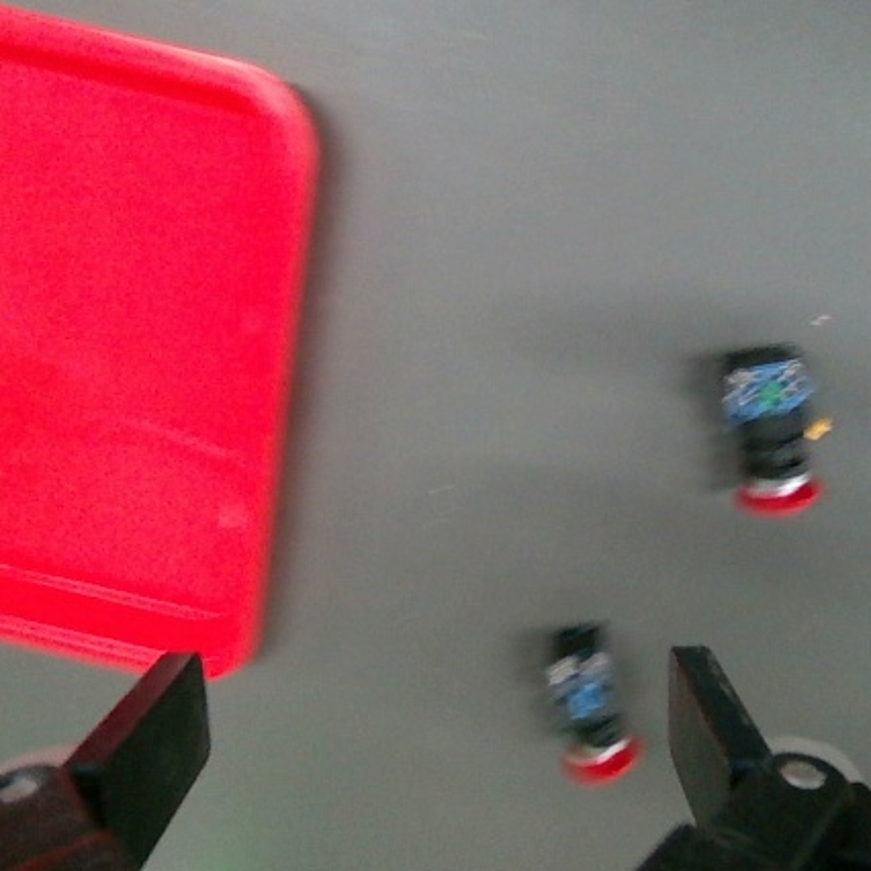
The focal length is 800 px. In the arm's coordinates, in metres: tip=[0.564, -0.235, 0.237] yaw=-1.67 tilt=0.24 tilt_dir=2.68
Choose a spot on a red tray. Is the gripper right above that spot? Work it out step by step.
Red tray: pixel (68, 203)
Where the gripper would land: (511, 375)
Offset right in the image ~ -0.217 m
Offset up in the image ~ 0.087 m
Image right, in the arm's axes = (cos(yaw), sin(yaw)) = (cos(-1.67), sin(-1.67)) = (-0.099, -0.995)
Image up, in the arm's axes = (-sin(yaw), cos(yaw)) = (0.995, -0.099)
Move = offset right * image right + offset up * image up = -0.217 * (-0.099, -0.995) + 0.087 * (0.995, -0.099) = (0.108, 0.207) m
Goal = tip + move = (0.564, -0.235) + (0.108, 0.207) = (0.672, -0.028) m
Distance to move = sqrt(0.108**2 + 0.207**2) = 0.233 m
Lined up (within 0.02 m)? 0.233 >= 0.02, so no
